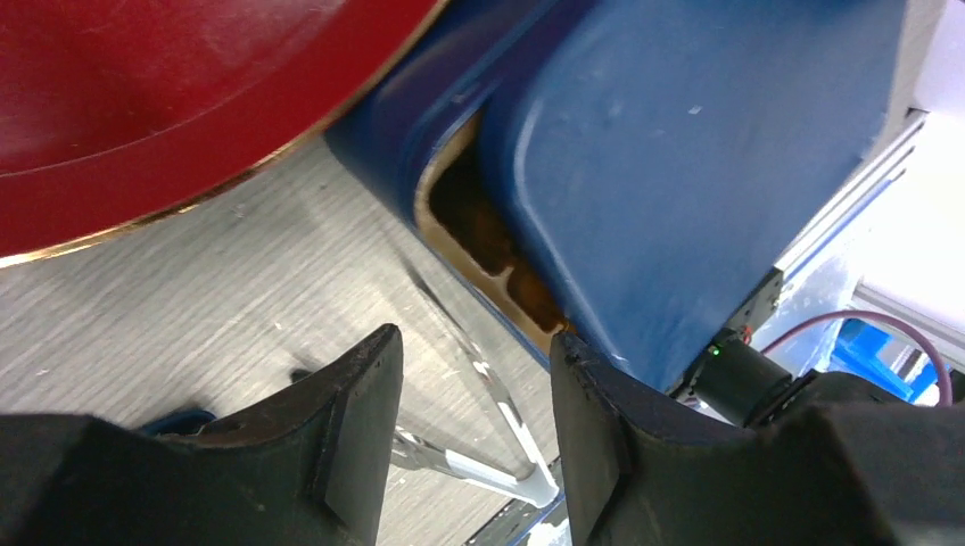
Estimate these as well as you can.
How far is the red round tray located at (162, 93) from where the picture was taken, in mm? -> 121 mm
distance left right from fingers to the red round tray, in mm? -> 77 mm to the left
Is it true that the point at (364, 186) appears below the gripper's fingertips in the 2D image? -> no
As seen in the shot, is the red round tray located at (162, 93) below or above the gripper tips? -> above
